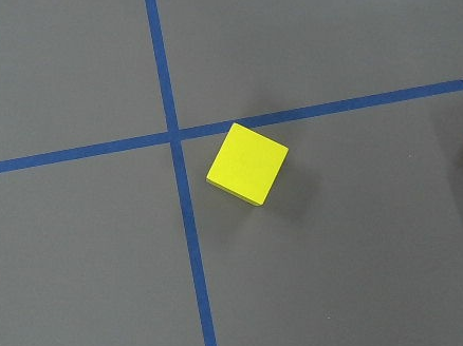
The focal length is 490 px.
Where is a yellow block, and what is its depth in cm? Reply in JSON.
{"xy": [244, 168], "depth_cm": 39.8}
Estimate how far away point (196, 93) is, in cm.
45.4
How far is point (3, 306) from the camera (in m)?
0.435
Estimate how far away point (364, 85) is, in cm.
45.3
